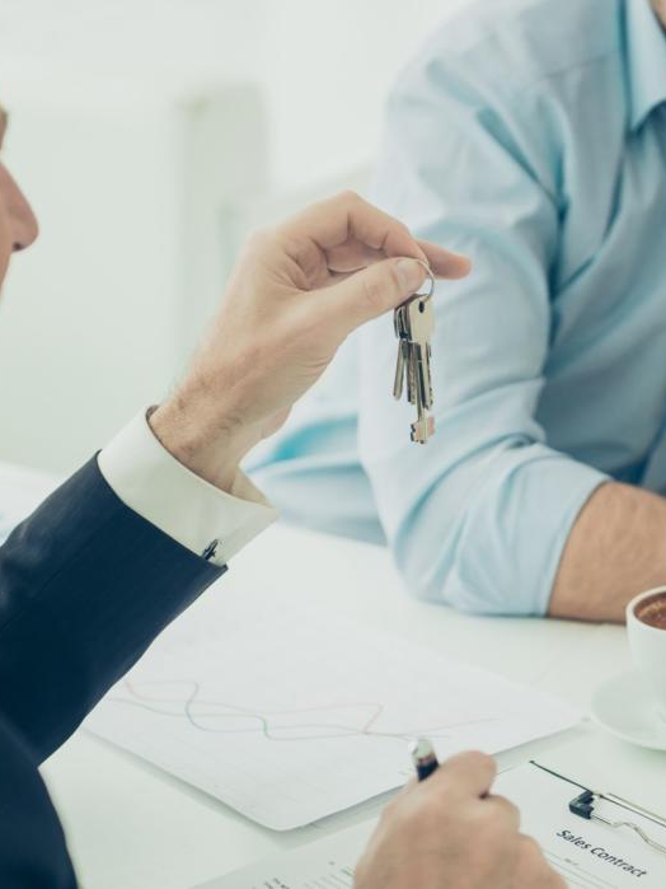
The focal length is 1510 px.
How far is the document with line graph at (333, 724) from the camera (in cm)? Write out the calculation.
Opposite edges: (87, 730), (575, 715)
True size ≈ 29.9 cm
Size in the image = √((575 − 87)² + (730 − 715)²) = 488 px
Depth = focal length × true size ÷ size in the image = 1510 × 29.9 ÷ 488 = 92.5 cm
